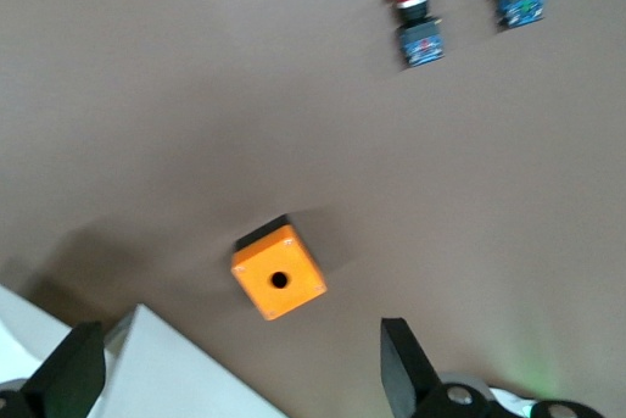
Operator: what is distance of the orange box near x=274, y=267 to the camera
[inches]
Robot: 19.7
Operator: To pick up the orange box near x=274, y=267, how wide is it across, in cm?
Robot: 7.9
